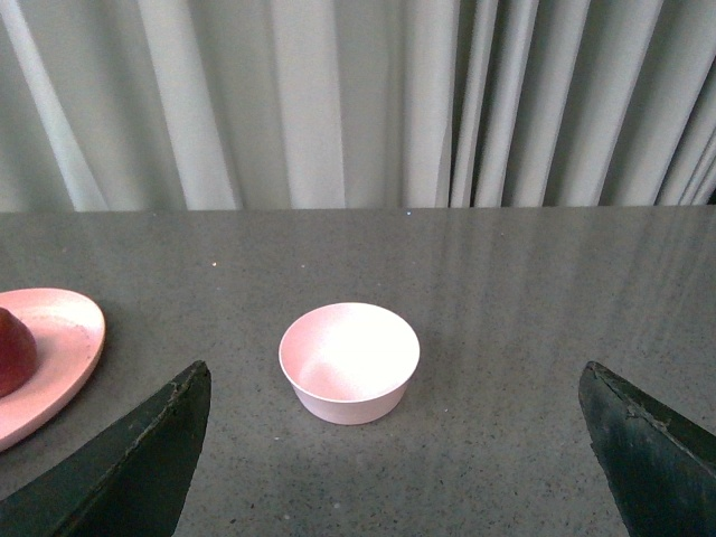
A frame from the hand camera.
Distance of the surface at (503, 377) from the lens?

41.2 centimeters

How far away does the surface at (260, 487) sit from the point where this was shot?

32.2 centimeters

Measure how far the surface at (365, 188) and the surface at (260, 487) are from each other.

48.3 centimeters

Which is further into the scene, the surface at (1, 420) or the surface at (189, 124)?

The surface at (189, 124)

